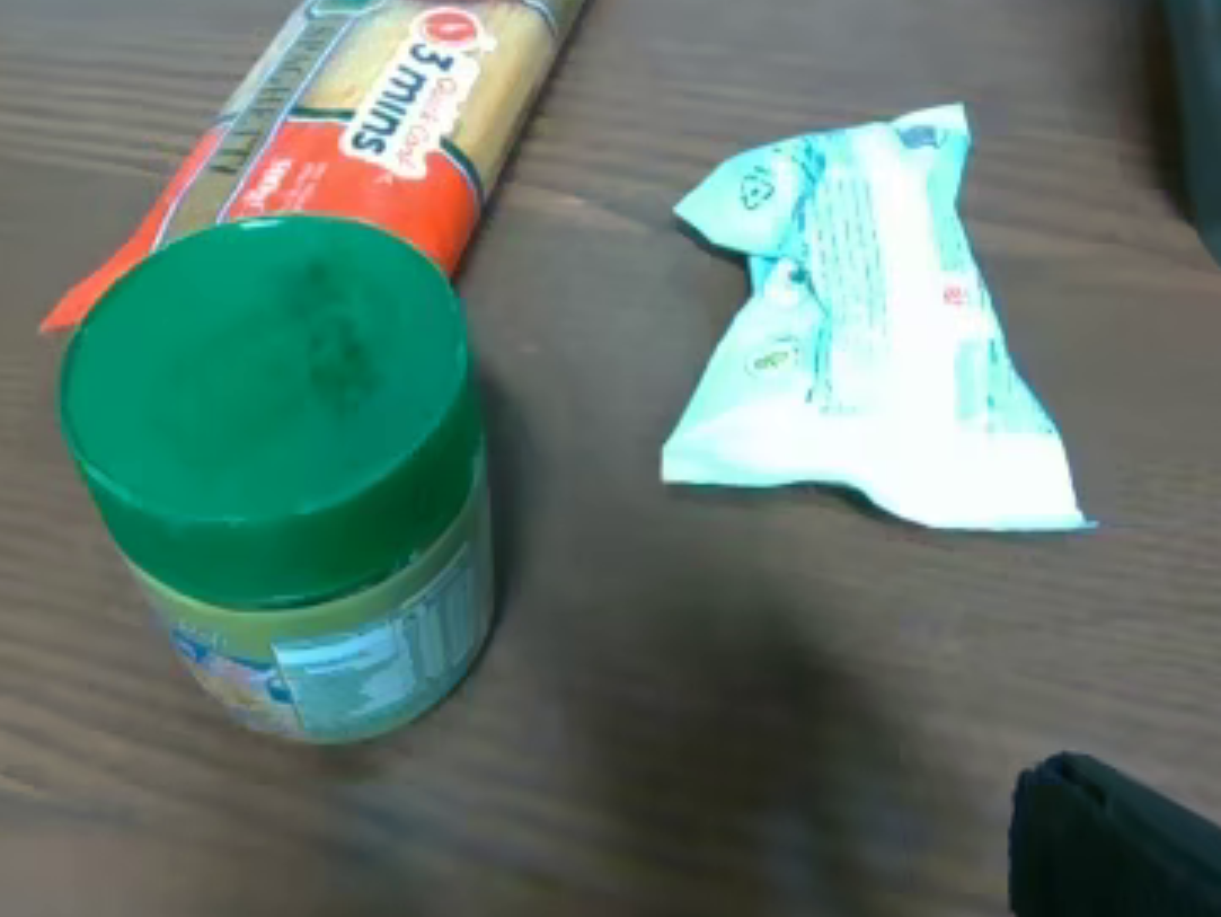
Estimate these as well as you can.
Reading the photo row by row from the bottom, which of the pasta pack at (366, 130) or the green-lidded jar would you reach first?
the green-lidded jar
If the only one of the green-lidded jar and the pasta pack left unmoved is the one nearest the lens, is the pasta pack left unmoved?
no
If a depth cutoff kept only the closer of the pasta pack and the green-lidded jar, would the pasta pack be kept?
no
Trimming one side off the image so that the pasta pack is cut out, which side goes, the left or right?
left
